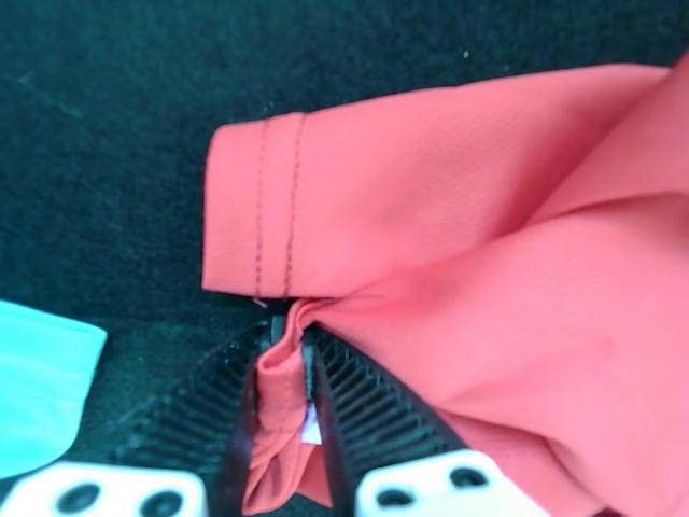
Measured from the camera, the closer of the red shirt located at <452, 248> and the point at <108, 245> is the red shirt located at <452, 248>.
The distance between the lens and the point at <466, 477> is 8 centimeters.
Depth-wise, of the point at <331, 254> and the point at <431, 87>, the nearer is the point at <331, 254>.
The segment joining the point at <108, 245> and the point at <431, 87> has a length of 13 centimeters.
